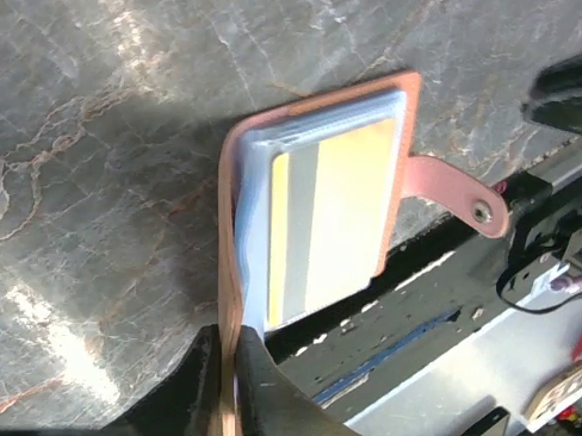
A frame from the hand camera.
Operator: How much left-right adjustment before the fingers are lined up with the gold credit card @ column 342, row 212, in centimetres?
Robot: Right: 4.6 centimetres
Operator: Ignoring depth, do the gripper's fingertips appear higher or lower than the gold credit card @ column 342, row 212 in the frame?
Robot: Lower
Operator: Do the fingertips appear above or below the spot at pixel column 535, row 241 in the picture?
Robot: Below
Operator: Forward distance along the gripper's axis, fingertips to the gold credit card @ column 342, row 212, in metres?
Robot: 0.072 metres
